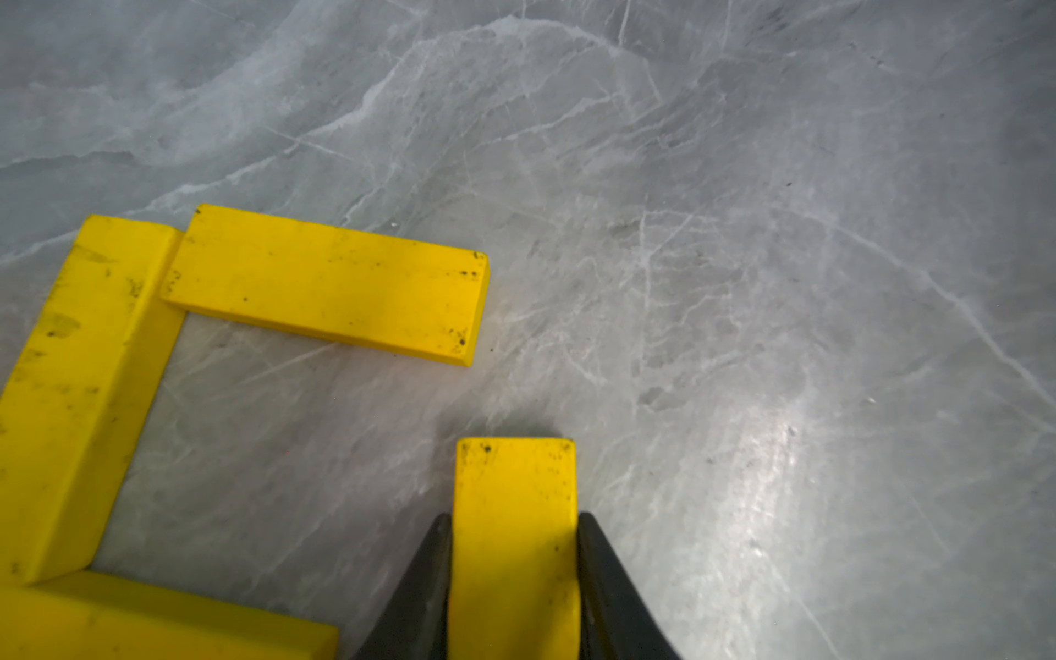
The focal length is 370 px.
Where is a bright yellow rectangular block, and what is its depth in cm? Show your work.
Position in the image: (306, 278)
Edges: (178, 252), (482, 311)
Apparent span = √((482 - 178)² + (311 - 252)²) = 310 px
Physical span ≈ 9.1 cm
Depth = focal length × physical span / apparent span = 370 × 9.1 / 310 = 10.9 cm
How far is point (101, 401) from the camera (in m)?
0.099
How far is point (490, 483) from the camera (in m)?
0.087
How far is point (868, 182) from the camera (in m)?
0.125
